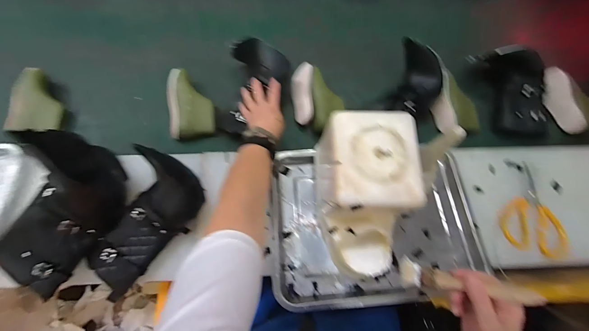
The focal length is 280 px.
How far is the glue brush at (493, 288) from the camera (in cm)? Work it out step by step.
Edge pixels: (398, 267), (544, 305)
Real span parallel to the image plane ≈ 18.0 cm
Apparent span = √((544 - 398)² + (305 - 267)²) = 151 px
Distance from the camera = focal length · real span / apparent span = 280 · 18.0 / 151 = 33.4 cm
